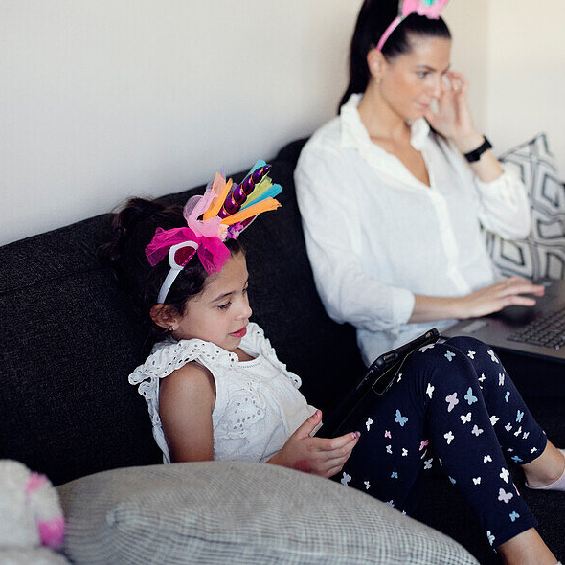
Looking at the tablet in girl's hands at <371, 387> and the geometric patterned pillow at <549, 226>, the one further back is the geometric patterned pillow.
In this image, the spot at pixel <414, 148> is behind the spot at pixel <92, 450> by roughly 2.5 feet.
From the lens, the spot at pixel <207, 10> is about 7.1 feet away.
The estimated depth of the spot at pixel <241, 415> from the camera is 5.6 feet.
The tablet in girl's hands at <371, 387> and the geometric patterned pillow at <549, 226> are 3.3 feet apart.
